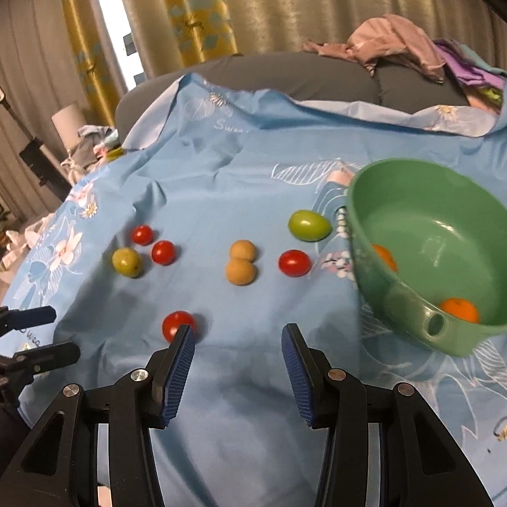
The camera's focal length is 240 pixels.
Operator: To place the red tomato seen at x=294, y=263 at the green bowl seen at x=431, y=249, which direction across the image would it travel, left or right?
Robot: Right.
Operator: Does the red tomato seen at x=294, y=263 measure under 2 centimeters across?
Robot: No.
